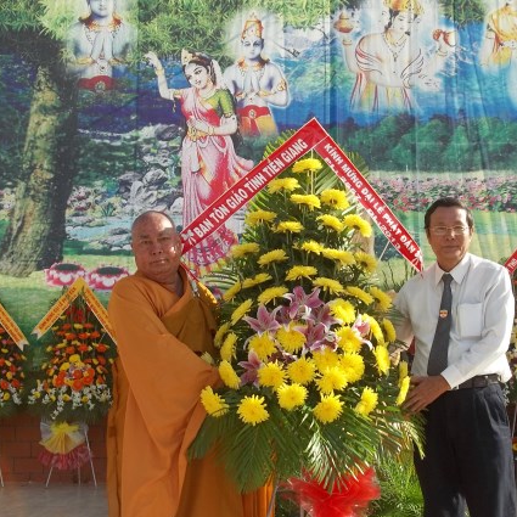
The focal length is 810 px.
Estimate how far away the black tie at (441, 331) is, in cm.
273.0
